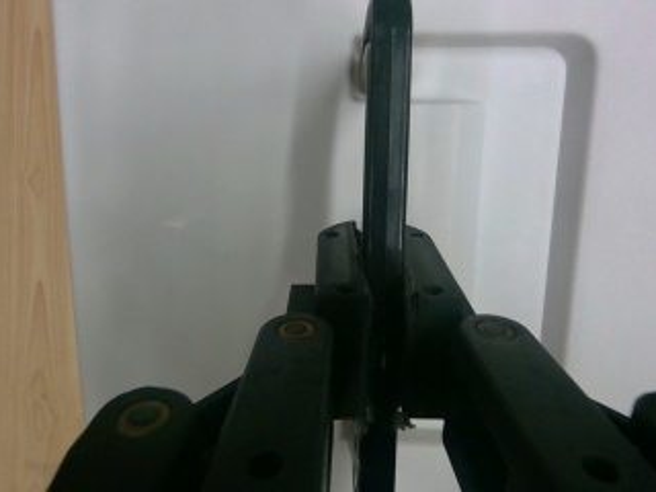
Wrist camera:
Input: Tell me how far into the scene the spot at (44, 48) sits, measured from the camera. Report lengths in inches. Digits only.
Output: 11.8
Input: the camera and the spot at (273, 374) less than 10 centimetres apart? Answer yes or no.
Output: yes
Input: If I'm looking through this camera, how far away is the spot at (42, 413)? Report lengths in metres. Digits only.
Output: 0.353
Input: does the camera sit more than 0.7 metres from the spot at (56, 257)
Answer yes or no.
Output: no
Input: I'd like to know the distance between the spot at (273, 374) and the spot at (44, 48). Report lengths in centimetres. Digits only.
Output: 33.8
